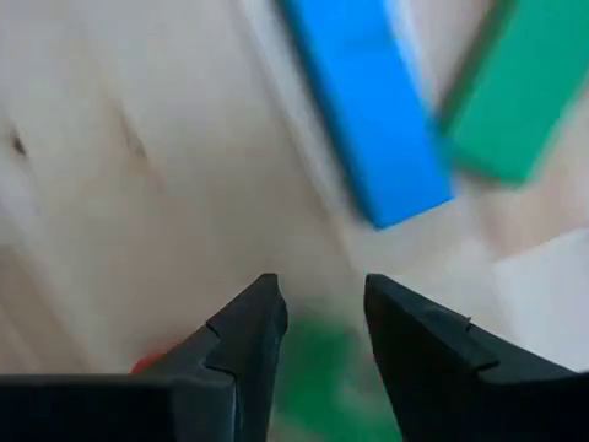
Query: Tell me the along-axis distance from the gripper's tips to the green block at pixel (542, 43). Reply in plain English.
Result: 0.6 in more.
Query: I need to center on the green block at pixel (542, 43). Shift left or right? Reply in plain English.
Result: Pretty sure it's right.
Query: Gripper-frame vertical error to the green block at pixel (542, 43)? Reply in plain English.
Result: Looks like 2.5 in up.
